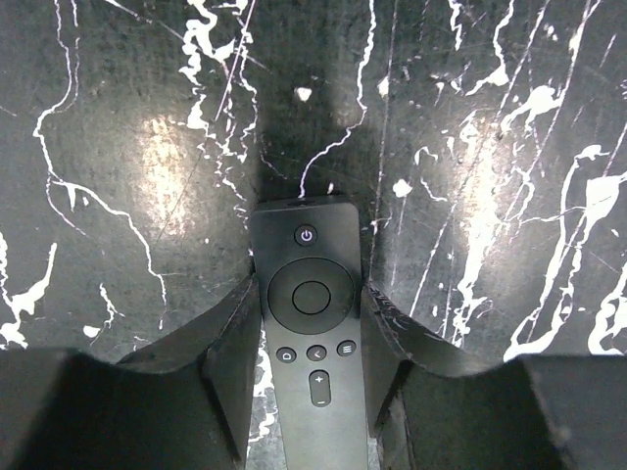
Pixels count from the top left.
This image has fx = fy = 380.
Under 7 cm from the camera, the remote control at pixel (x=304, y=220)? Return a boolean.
False

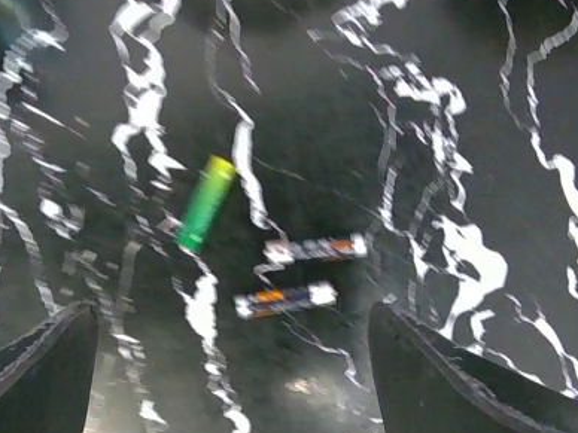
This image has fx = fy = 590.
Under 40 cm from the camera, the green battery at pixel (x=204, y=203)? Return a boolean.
True

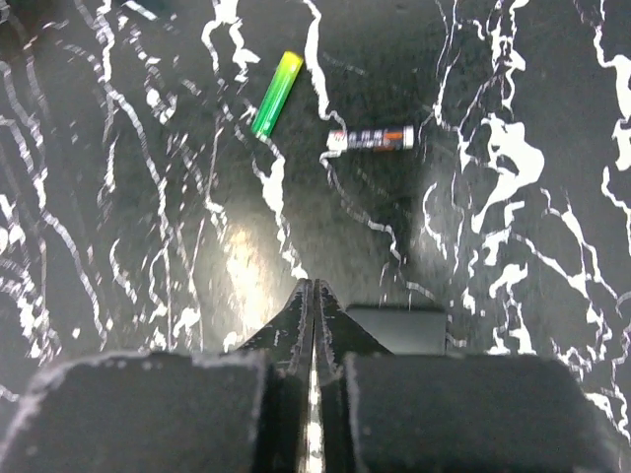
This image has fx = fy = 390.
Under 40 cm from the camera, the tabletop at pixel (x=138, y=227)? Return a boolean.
True

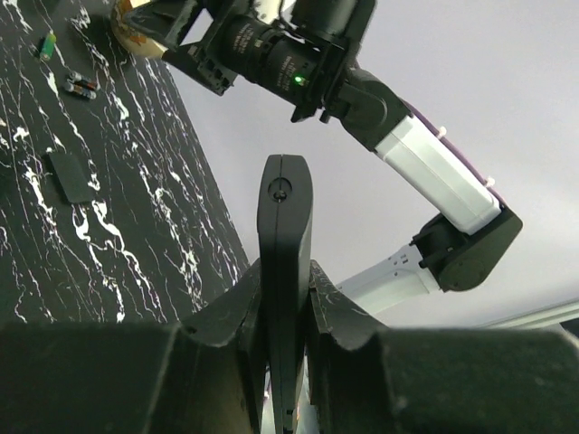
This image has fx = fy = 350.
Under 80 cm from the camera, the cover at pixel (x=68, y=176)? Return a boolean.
True

